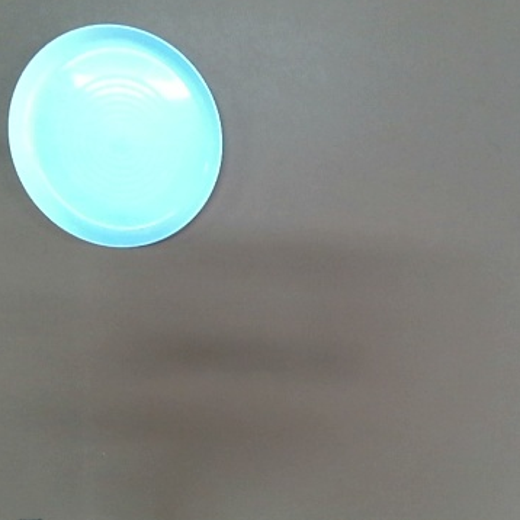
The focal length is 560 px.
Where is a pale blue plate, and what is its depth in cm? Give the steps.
Pixel: (114, 118)
Edge pixels: (115, 25), (115, 246)
Span in the image = 246 - 25 = 221 px
Real span ~ 18.7 cm
Distance from the camera = focal length * real span / span in the image = 560 * 18.7 / 221 = 47.4 cm
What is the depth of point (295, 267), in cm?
55.1
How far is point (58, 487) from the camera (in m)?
0.624
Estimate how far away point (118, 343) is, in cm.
57.0
